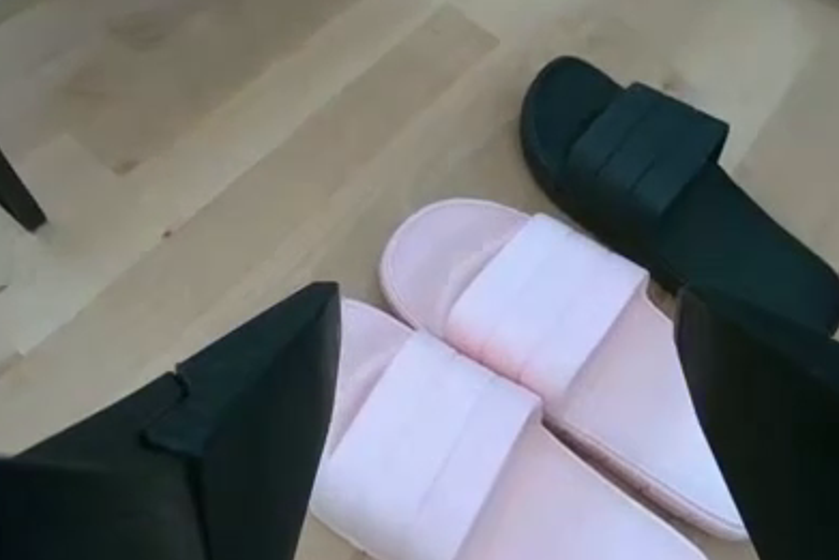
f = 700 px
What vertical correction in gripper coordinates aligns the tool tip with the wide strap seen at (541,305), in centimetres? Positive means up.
-11.8
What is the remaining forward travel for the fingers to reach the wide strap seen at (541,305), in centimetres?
21.8
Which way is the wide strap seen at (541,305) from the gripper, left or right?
right
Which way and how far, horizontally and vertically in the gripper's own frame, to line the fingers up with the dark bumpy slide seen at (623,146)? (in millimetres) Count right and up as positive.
+89, -57
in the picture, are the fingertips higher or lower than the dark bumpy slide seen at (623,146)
lower
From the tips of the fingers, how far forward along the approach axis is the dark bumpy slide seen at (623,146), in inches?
11.9
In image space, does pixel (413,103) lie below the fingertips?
no
